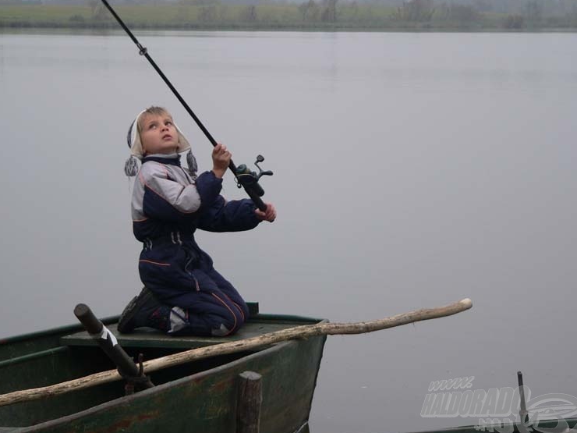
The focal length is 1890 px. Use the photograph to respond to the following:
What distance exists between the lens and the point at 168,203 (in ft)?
24.5

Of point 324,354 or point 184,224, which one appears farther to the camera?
point 324,354

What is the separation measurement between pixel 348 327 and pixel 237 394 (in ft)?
2.12

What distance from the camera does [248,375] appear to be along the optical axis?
7.07 meters

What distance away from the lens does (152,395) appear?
6500mm

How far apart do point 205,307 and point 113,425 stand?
4.71 ft

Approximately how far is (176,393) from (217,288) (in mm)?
1272

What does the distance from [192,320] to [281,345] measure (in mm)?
402

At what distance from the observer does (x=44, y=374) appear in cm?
766

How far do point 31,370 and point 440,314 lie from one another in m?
1.64

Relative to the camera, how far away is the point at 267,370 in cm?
742

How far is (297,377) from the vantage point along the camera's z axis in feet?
26.1

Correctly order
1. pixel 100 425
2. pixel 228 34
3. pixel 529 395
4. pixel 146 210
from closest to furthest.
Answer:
pixel 100 425 < pixel 146 210 < pixel 529 395 < pixel 228 34

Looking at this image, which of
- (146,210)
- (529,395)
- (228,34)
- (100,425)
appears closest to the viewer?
(100,425)

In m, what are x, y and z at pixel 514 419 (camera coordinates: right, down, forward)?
(0.91, 0.81, 7.62)

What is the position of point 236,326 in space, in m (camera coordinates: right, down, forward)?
(-0.21, 0.45, 7.76)

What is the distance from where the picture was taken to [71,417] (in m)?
6.05

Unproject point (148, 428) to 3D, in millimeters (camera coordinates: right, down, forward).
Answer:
(-484, 733, 6545)

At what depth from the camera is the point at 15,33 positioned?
2826 inches

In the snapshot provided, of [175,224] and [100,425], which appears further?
[175,224]

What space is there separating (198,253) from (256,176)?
404 millimetres

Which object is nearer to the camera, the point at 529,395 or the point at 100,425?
the point at 100,425

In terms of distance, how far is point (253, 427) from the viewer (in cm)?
727
